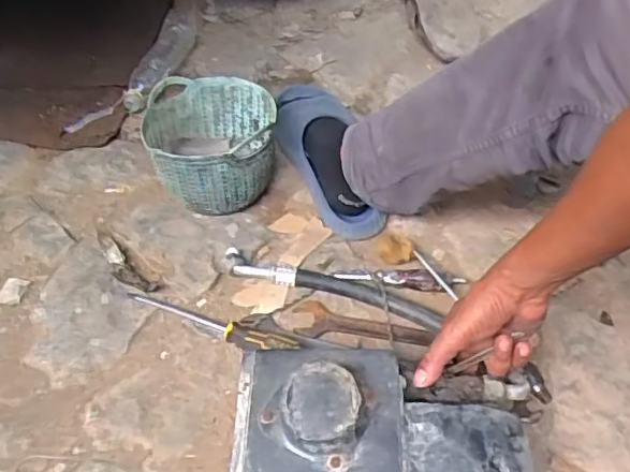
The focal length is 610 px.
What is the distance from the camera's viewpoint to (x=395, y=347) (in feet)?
2.461

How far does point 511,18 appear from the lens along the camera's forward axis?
115.3 cm

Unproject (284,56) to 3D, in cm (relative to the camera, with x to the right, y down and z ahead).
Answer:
(-5.4, -32.0, 108.4)

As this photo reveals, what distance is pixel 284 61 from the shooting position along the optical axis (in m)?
1.076

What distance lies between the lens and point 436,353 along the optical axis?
557 millimetres

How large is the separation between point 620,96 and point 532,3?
0.810 meters

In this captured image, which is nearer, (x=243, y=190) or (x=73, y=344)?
(x=73, y=344)

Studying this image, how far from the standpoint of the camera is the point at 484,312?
551 mm

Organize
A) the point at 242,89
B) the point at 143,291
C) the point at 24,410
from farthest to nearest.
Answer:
the point at 242,89 → the point at 143,291 → the point at 24,410

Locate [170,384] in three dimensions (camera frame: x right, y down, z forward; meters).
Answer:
(-0.173, 0.178, 0.728)

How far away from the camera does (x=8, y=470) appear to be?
664mm

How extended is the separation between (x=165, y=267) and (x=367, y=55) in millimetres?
541

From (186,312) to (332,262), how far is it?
8.06 inches

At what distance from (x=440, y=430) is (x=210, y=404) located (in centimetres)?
29.9

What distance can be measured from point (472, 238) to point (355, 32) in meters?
0.490

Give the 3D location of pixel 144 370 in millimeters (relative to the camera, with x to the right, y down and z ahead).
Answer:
(-208, 164, 740)

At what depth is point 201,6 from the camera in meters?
1.161

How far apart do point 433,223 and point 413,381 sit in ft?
1.149

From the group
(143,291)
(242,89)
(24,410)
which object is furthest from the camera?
(242,89)

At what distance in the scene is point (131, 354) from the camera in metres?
0.753

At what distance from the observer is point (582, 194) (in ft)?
1.460

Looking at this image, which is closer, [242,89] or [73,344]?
[73,344]

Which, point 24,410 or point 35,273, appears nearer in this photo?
point 24,410
